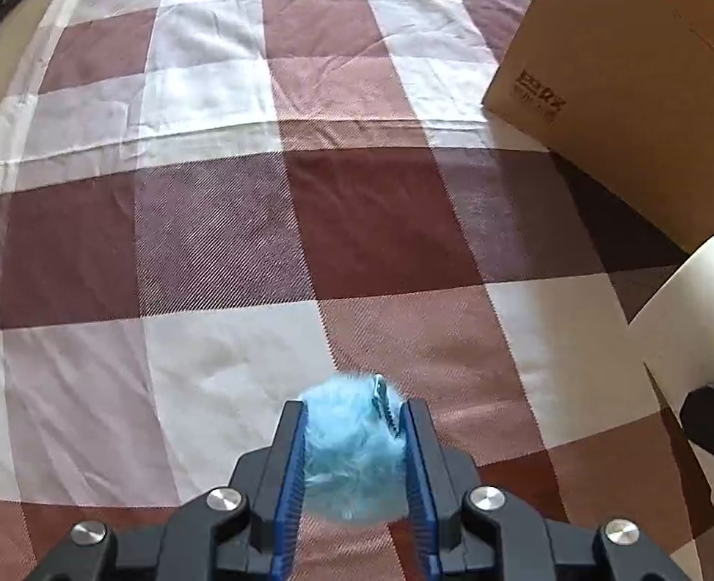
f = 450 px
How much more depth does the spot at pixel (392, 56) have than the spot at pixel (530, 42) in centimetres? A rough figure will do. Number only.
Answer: 8
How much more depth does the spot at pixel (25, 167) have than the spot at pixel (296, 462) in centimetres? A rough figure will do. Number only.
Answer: 17
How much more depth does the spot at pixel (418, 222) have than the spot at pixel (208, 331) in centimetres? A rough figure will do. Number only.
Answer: 4
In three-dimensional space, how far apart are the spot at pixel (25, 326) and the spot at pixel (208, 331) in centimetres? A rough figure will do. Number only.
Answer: 12
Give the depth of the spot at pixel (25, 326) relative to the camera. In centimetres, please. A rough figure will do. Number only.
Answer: 22
